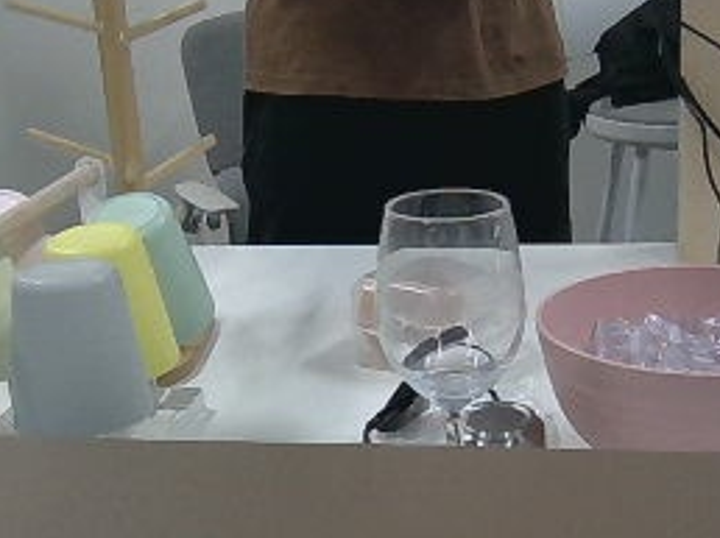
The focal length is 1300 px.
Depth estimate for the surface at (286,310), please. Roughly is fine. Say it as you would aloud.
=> Forty-four inches.
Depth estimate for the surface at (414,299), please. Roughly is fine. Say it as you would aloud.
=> Twenty-five inches.
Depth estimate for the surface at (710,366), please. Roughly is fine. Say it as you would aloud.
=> Thirty inches.
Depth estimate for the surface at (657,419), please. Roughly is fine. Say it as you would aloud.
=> Twenty-seven inches.
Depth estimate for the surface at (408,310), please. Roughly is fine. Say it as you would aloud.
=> Twenty-five inches.
